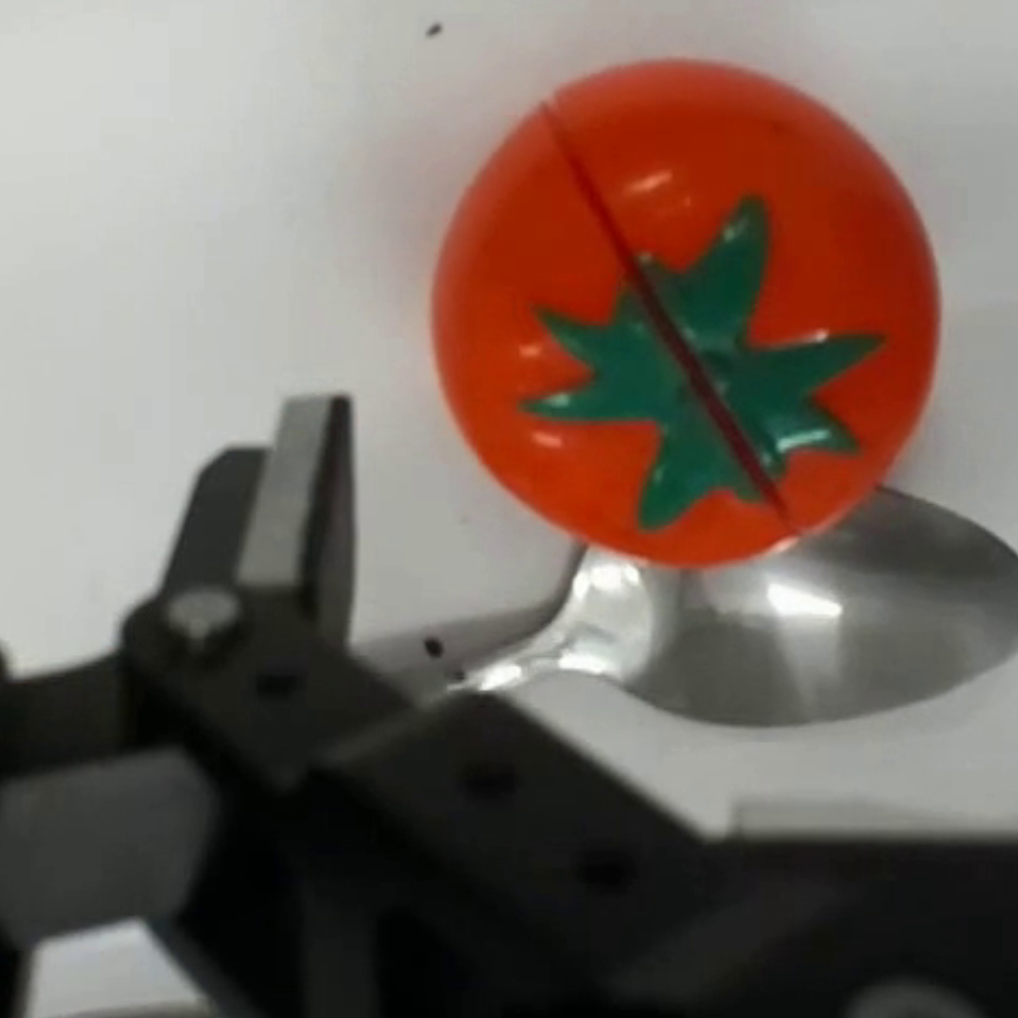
1. Work out how far the spoon is from the camera's viewpoint. Measure in centimetres.
21.1
2. Looking at the tomato, how wide is it in centimetres?
5.4
3. What's the depth of the tomato in this frame in centimetres?
16.3
4. How far apart, point to point, are the tomato seen at 689,265 and the spoon seen at 815,634 in centimetres?
7.2
